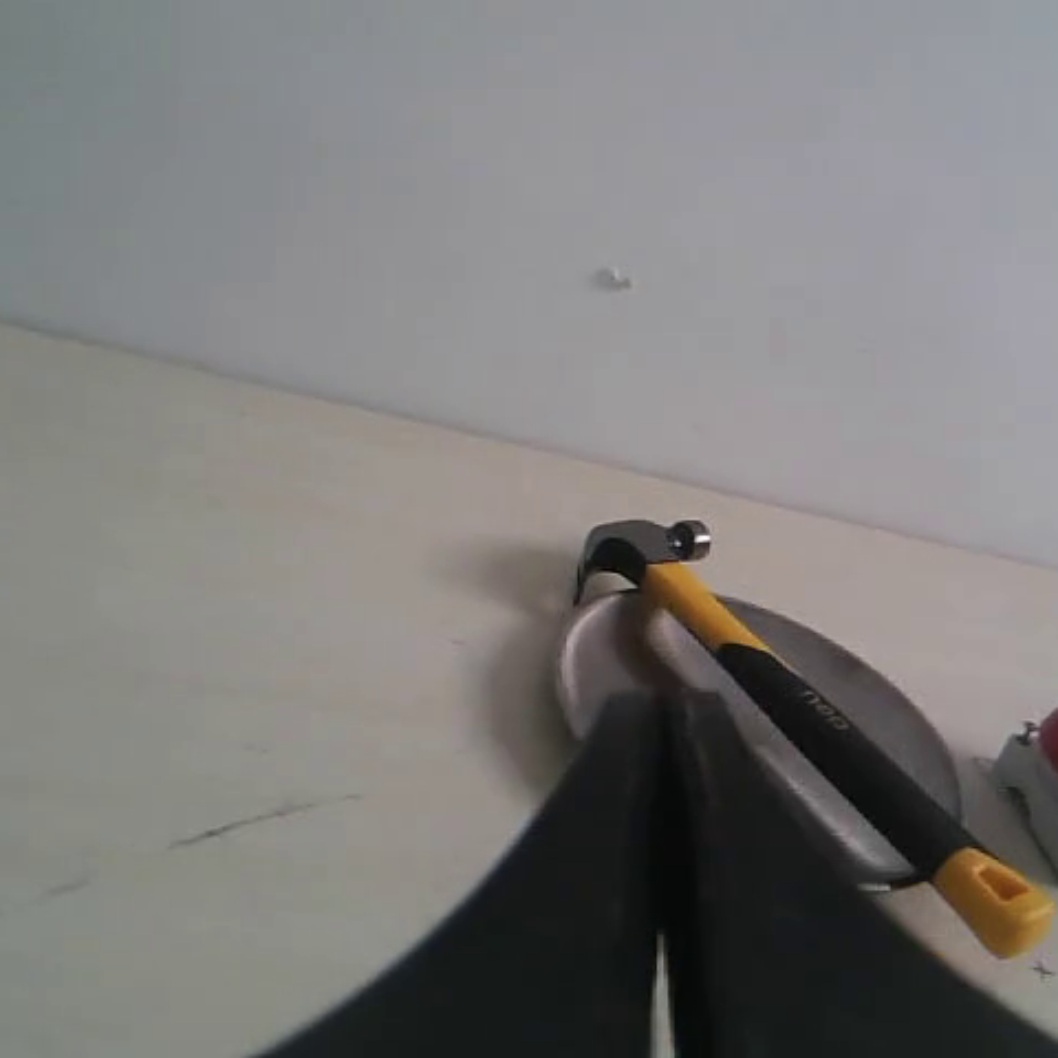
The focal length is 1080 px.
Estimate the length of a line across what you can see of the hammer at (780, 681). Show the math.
True size ≈ 28.2 cm
Opposite edges: (598, 527), (1052, 912)
Size in the image = √((1052 − 598)² + (912 − 527)²) = 595 px
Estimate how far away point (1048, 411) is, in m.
0.765
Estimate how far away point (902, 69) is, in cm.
62.2
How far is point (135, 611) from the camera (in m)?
0.443
